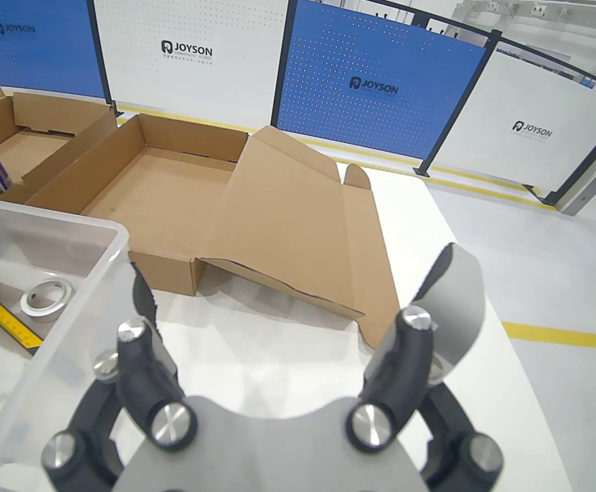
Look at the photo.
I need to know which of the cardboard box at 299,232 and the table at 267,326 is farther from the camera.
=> cardboard box
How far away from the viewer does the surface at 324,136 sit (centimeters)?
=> 244.1
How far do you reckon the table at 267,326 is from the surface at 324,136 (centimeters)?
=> 242.1
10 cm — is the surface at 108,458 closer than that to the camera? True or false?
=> True.
